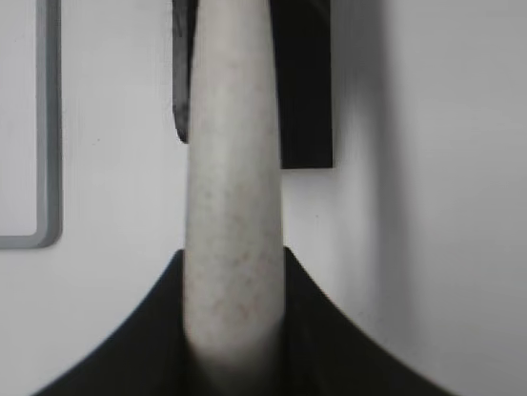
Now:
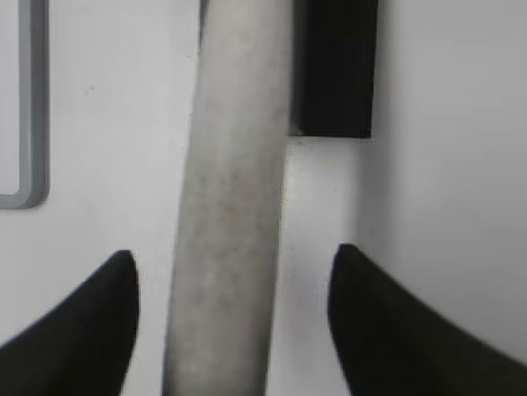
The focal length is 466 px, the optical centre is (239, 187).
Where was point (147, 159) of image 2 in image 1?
[147, 198]
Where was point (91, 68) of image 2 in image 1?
[98, 123]
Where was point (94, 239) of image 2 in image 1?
[103, 272]
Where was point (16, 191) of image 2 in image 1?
[34, 232]
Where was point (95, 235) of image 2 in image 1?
[104, 268]
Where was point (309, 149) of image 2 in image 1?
[286, 180]
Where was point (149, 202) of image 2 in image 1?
[150, 236]
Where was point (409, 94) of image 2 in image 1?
[367, 129]
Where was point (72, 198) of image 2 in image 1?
[83, 236]
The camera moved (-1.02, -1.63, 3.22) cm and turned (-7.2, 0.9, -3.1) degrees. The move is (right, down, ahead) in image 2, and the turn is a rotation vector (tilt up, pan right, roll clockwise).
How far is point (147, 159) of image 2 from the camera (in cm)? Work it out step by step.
In image 1: (147, 198)
Lens distortion: small
With the camera's turn undone = (147, 198) rotated by (7.2, -0.9, 3.1) degrees = (140, 134)
Shift in y = 134 - 159 = -25 px
Pixels from centre = 134 - 187 = -53 px
Depth = (focal length * move down - pixels from centre * move ahead) / shift = (466 * (-1.63) - (-53) * 3.22) / (-25) = (-759.58 - (-170.66)) / (-25) = -588.92 / (-25) = 23.6 cm
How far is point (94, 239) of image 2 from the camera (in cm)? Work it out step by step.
In image 1: (103, 272)
Lens distortion: small
With the camera's turn undone = (103, 272) rotated by (7.2, -0.9, 3.1) degrees = (94, 205)
Shift in y = 205 - 239 = -34 px
Pixels from centre = 205 - 187 = 18 px
Depth = (focal length * move down - pixels from centre * move ahead) / shift = (466 * (-1.63) - 18 * 3.22) / (-34) = (-759.58 - 57.96) / (-34) = -817.54 / (-34) = 24.0 cm
